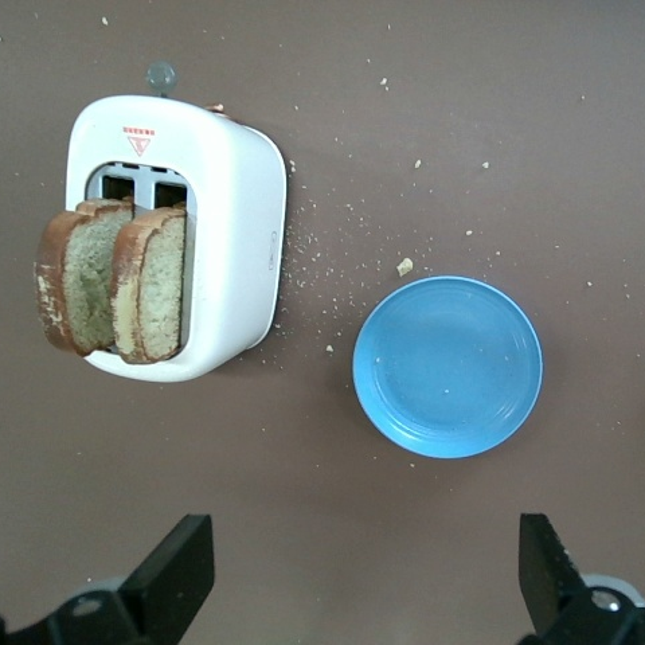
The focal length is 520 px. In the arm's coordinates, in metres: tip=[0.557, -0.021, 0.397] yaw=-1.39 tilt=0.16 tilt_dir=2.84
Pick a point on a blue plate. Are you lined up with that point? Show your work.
Blue plate: at (448, 355)
Where the gripper would land: (418, 302)
Error right in the picture: about 0.031 m
Error up in the picture: about -0.059 m
Picture right, in the arm's axes = (cos(yaw), sin(yaw)) = (cos(-1.39), sin(-1.39)) = (0.180, -0.984)
Picture up, in the arm's axes = (-sin(yaw), cos(yaw)) = (0.984, 0.180)
Move = error right * picture right + error up * picture up = 0.031 * (0.180, -0.984) + (-0.059) * (0.984, 0.180) = (-0.052, -0.041) m
New position = tip + move = (0.557, -0.021) + (-0.052, -0.041) = (0.505, -0.062) m
Length of the move = sqrt((-0.052)^2 + (-0.041)^2) = 0.066 m
Lined up (within 0.02 m)? 0.066 >= 0.02, so no
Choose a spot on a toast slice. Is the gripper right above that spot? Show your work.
Toast slice: at (75, 247)
Where the gripper would land: (418, 302)
Error right in the picture: about -0.219 m
Error up in the picture: about 0.076 m
Picture right, in the arm's axes = (cos(yaw), sin(yaw)) = (cos(-1.39), sin(-1.39)) = (0.180, -0.984)
Picture up, in the arm's axes = (-sin(yaw), cos(yaw)) = (0.984, 0.180)
Move = error right * picture right + error up * picture up = -0.219 * (0.180, -0.984) + 0.076 * (0.984, 0.180) = (0.035, 0.229) m
New position = tip + move = (0.557, -0.021) + (0.035, 0.229) = (0.592, 0.208) m
Length of the move = sqrt(0.035^2 + 0.229^2) = 0.232 m
Lined up (within 0.02 m)? 0.232 >= 0.02, so no
